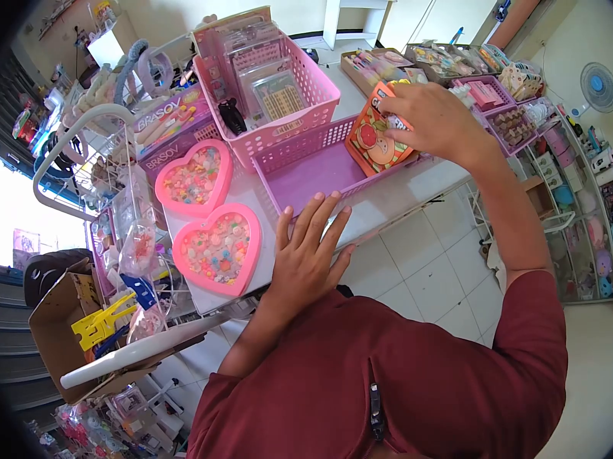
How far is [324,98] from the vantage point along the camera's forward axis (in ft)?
1.123

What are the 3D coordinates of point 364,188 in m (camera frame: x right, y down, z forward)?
(0.099, -0.070, 0.392)

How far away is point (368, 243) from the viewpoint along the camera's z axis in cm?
140.6

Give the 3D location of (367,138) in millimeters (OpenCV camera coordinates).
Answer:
(99, -149, 358)

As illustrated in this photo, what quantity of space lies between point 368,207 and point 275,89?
269 mm

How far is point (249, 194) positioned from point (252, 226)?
7.8 centimetres

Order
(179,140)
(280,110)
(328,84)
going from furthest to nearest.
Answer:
(280,110), (179,140), (328,84)

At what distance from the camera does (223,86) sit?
40.3 centimetres

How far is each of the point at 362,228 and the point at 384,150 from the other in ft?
0.440

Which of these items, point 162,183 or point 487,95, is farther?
point 487,95

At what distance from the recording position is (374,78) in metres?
0.403

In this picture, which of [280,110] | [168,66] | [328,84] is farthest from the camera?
[168,66]

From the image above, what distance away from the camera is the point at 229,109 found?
1.258 feet

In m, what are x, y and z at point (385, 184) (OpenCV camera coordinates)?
(0.140, -0.080, 0.400)

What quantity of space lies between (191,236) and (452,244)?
5.510 ft

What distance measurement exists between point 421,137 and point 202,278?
363mm

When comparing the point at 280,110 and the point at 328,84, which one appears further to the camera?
the point at 280,110

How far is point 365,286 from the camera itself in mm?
1387

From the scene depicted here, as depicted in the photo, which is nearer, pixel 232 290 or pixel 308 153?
pixel 232 290

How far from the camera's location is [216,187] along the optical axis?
0.360 meters

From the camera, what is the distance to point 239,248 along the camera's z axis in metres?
0.355

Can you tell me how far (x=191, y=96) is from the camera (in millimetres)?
360

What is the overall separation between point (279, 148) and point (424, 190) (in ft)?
0.899
